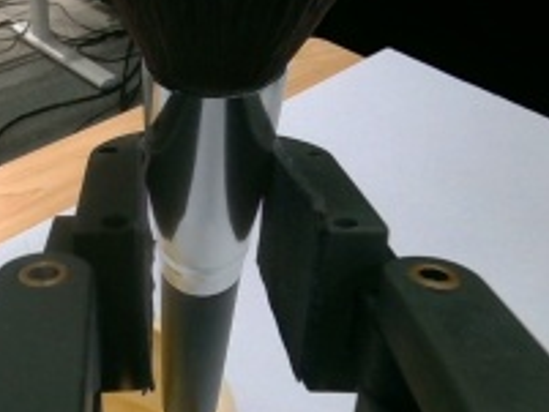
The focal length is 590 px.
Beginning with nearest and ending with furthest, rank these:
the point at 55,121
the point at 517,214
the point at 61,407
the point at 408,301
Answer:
the point at 61,407
the point at 408,301
the point at 517,214
the point at 55,121

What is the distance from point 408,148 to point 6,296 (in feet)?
1.650

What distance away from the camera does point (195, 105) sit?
0.301ft

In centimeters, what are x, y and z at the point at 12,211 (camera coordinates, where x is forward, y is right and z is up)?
(43.2, -20.2, -0.4)

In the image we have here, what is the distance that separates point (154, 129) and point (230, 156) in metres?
0.014

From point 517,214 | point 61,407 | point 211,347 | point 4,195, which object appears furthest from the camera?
point 517,214

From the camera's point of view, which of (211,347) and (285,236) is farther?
(211,347)

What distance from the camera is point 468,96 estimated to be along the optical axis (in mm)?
640

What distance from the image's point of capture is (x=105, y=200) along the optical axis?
0.089 m

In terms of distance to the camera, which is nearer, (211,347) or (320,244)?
(320,244)

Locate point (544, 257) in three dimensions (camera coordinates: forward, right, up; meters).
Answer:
(0.462, 0.191, -0.039)

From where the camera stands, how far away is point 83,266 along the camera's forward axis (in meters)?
0.076

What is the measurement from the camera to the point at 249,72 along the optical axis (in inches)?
3.51

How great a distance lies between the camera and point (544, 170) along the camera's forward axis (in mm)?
553

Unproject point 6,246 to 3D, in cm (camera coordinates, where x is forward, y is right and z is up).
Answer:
(37.4, -18.0, -2.7)

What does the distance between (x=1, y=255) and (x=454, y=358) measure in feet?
1.184

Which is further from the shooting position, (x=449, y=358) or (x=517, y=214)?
(x=517, y=214)

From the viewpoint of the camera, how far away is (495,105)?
2.079 feet

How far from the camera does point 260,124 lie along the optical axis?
99mm

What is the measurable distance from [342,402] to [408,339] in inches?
10.77

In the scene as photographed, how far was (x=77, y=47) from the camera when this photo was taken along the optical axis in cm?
216.4

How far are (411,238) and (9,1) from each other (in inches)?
97.23

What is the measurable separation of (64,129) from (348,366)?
177.6 cm
